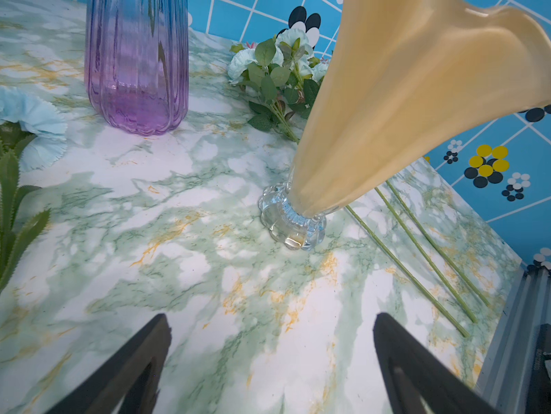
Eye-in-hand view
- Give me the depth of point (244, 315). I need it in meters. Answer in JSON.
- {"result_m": 0.210}
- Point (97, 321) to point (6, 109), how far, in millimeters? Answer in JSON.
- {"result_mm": 162}
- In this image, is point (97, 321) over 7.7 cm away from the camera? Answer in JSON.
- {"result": true}
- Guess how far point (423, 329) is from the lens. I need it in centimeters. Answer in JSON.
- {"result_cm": 29.4}
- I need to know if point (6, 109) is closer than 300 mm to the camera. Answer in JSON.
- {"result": true}
